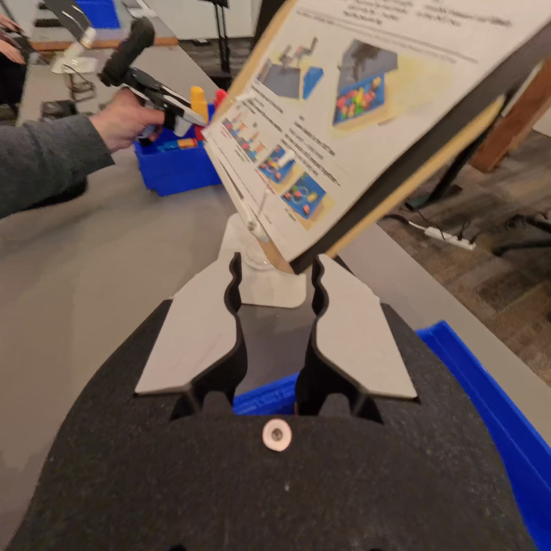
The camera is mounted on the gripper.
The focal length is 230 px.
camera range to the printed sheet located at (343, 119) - 0.222 m
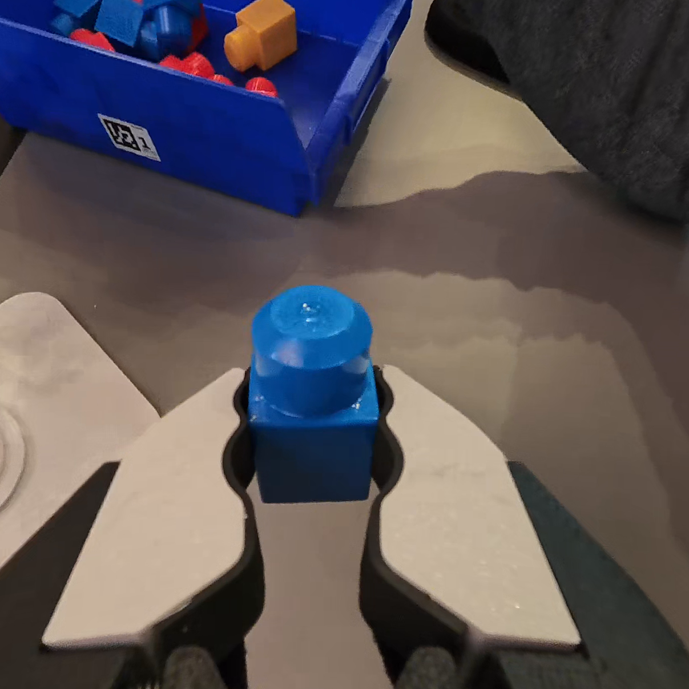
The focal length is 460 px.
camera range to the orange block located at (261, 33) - 0.400 m
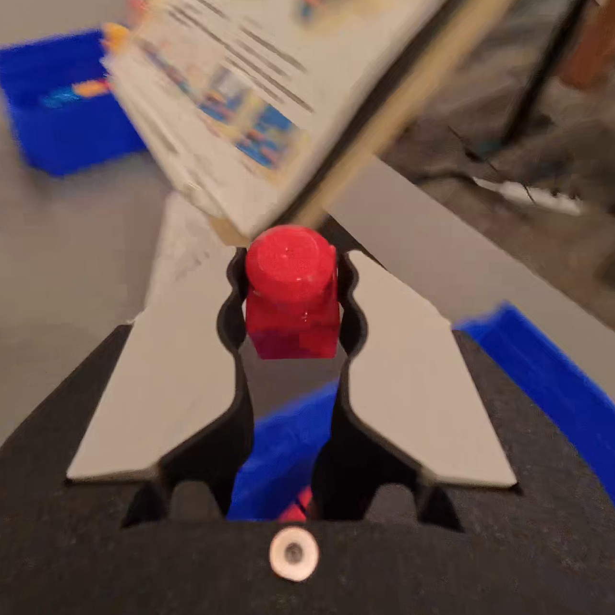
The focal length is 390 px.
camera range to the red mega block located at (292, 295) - 0.113 m
